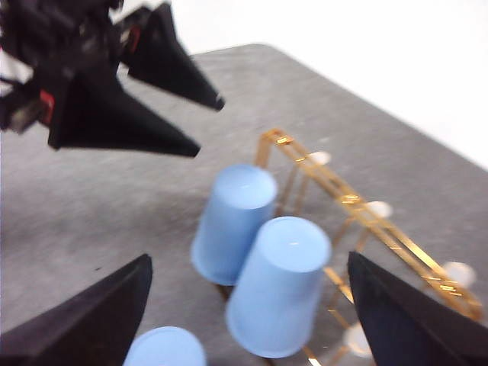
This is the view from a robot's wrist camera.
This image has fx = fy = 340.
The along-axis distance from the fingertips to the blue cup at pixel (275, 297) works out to 112 mm.
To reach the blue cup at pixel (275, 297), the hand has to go right.
